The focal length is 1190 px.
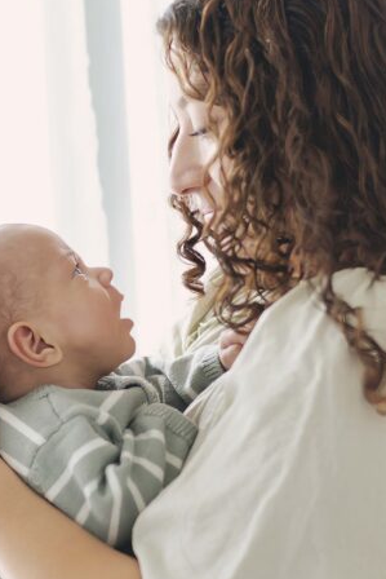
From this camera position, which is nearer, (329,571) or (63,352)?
(329,571)

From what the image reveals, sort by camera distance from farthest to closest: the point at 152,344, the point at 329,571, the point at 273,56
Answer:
the point at 152,344 → the point at 273,56 → the point at 329,571

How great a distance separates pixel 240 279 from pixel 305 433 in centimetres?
33

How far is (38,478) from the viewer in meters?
1.07

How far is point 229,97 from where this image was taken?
44.6 inches

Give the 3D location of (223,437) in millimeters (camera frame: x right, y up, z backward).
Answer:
(26, -125, -1000)

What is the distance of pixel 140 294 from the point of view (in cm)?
196

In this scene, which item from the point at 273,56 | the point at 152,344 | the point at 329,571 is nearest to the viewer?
the point at 329,571

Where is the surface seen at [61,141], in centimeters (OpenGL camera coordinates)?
(-20, 23, -182)

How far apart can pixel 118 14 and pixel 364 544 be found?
50.6 inches

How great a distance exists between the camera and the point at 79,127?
6.00 ft

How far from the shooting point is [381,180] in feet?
3.53

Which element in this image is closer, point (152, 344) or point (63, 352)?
point (63, 352)

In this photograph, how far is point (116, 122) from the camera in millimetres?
2006

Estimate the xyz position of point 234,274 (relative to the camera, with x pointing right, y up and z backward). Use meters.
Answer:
(0.04, 0.02, -1.23)

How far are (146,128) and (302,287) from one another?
3.18 ft

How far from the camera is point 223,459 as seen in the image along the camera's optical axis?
3.21 ft

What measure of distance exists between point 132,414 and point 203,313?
31cm

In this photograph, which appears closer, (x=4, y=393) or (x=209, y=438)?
(x=209, y=438)

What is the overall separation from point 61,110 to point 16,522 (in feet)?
3.04

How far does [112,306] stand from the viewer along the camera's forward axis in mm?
1281

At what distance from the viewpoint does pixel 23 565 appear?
1.00m

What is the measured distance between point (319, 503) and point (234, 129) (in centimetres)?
37
